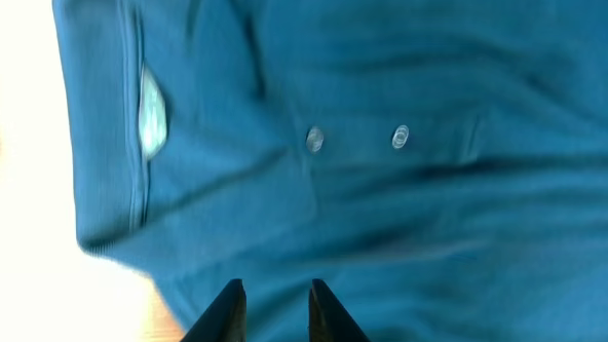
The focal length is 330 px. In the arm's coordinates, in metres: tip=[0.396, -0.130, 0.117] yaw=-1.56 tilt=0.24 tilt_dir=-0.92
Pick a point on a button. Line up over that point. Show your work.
Button: pixel (401, 134)
Where the gripper would land: (240, 169)
Error right in the image ≈ 0.109 m
Error up in the image ≈ 0.021 m
Image right, in the arm's axes = (cos(yaw), sin(yaw)) = (cos(-1.56), sin(-1.56)) = (0.011, -1.000)
Image up, in the arm's axes = (-sin(yaw), cos(yaw)) = (1.000, 0.011)
Move = error right × image right + error up × image up = 0.109 × (0.011, -1.000) + 0.021 × (1.000, 0.011) = (0.022, -0.109) m
Target = tip + move = (0.396, -0.130) + (0.022, -0.109) = (0.418, -0.239) m
Distance to move = √(0.022² + (-0.109)²) = 0.111 m
Lined up before the move (within 0.02 m)? 0.111 ≥ 0.02, so no
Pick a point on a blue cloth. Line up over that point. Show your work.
Blue cloth: pixel (447, 228)
Where the gripper would land: (240, 169)
Error right in the image ≈ 0.161 m
Error up in the image ≈ -0.057 m
Image right, in the arm's axes = (cos(yaw), sin(yaw)) = (cos(-1.56), sin(-1.56)) = (0.011, -1.000)
Image up, in the arm's axes = (-sin(yaw), cos(yaw)) = (1.000, 0.011)
Move = error right × image right + error up × image up = 0.161 × (0.011, -1.000) + (-0.057) × (1.000, 0.011) = (-0.055, -0.162) m
Target = tip + move = (0.396, -0.130) + (-0.055, -0.162) = (0.341, -0.292) m
Distance to move = √((-0.055)² + (-0.162)²) = 0.171 m
Lined up before the move (within 0.02 m)? 0.171 ≥ 0.02, so no
